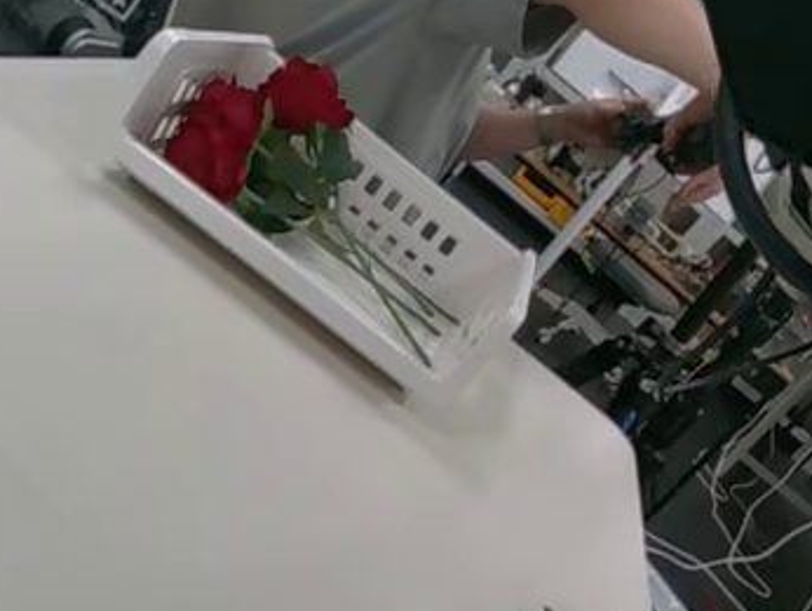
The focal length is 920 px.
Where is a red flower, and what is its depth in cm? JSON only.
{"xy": [301, 95], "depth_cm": 83.7}
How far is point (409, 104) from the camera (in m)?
1.141
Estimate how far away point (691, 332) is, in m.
1.402
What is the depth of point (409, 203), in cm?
96.2
